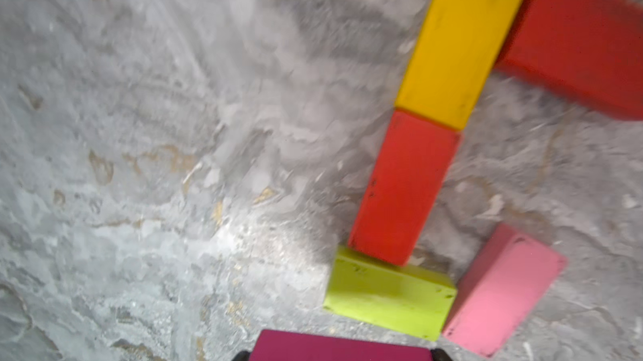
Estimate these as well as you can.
What's the biggest dimension of the lime green brick near <402, 299>?
approx. 61 millimeters
Is the lime green brick near <402, 299>'s width under 62 millimeters? (yes/no)
yes
